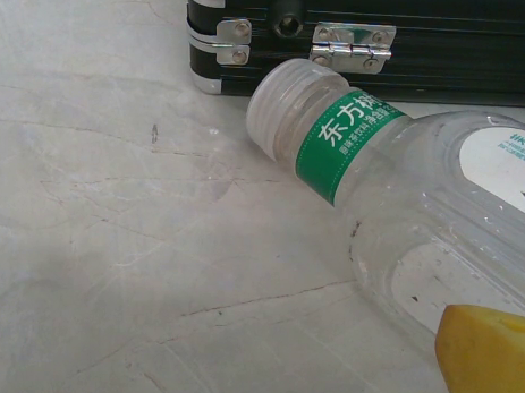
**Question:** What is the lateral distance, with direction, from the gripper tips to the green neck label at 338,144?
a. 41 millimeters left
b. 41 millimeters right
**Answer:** b

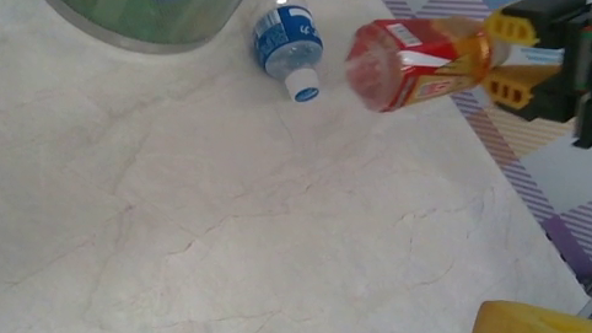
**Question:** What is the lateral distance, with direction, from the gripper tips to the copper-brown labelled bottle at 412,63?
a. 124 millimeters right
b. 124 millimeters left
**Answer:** a

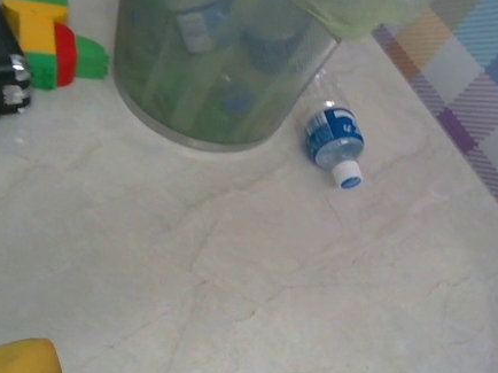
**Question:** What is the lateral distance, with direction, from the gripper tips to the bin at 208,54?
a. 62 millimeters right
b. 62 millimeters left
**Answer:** b

